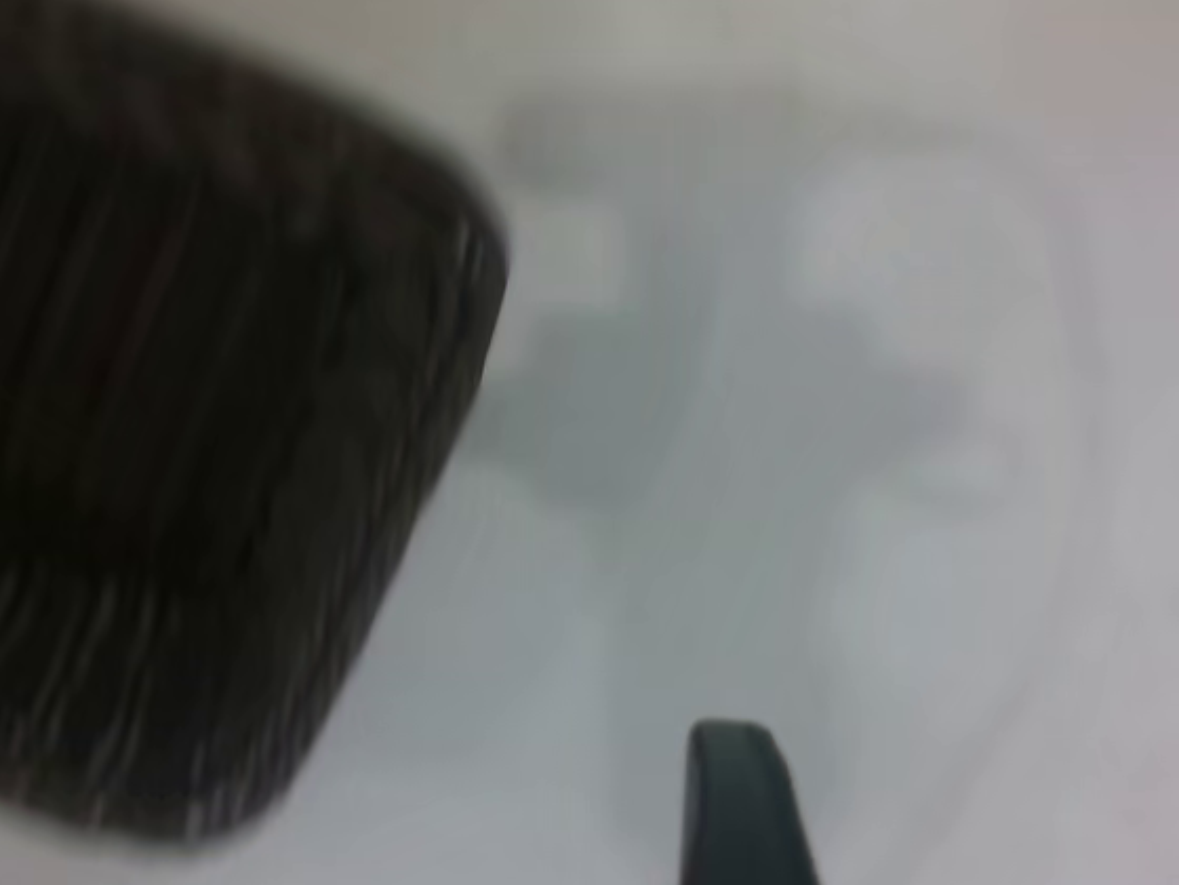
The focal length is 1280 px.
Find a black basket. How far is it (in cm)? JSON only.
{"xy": [165, 312], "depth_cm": 37.9}
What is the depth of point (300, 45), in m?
0.376
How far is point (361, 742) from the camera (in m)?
0.421
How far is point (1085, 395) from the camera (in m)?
0.400
